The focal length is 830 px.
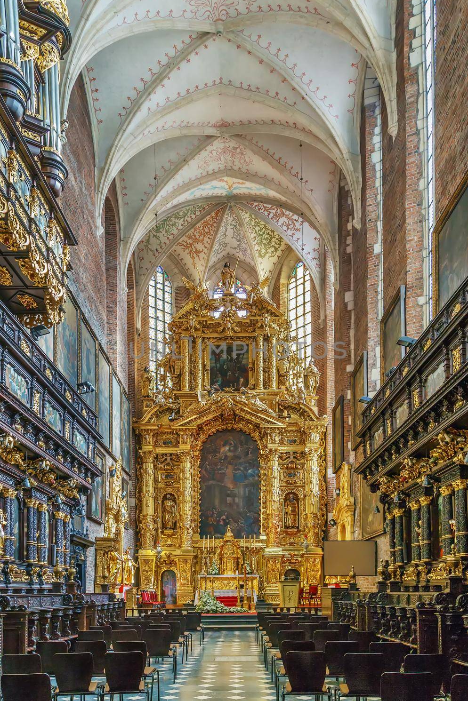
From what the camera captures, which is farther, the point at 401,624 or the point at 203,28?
the point at 203,28

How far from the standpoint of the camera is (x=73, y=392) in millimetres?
18231

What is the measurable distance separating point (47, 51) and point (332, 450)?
22.1m

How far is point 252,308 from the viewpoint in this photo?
33868 mm

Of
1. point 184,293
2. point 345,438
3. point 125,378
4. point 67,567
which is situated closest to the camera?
point 67,567

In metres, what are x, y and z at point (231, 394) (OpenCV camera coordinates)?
(-0.10, 1.74, 32.51)

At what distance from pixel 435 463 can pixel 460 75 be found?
6078mm

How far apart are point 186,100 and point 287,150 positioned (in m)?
4.87

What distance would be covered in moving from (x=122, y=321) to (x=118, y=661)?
22719 millimetres

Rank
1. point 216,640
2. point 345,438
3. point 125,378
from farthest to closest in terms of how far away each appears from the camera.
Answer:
point 125,378, point 345,438, point 216,640

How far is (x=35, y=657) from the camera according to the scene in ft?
25.3

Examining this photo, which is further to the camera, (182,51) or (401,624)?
(182,51)

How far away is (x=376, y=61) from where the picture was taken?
61.7 ft

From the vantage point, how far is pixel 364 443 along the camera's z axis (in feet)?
68.2

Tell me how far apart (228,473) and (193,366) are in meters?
4.51

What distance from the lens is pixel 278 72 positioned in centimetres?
2303

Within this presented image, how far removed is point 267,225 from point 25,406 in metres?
24.2

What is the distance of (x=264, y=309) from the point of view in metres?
33.7

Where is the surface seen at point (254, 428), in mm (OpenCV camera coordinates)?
(824, 3085, 32790)

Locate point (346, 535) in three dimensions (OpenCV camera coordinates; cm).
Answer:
(345, 567, 2553)

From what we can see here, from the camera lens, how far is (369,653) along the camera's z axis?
24.7ft

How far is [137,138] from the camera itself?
2489cm
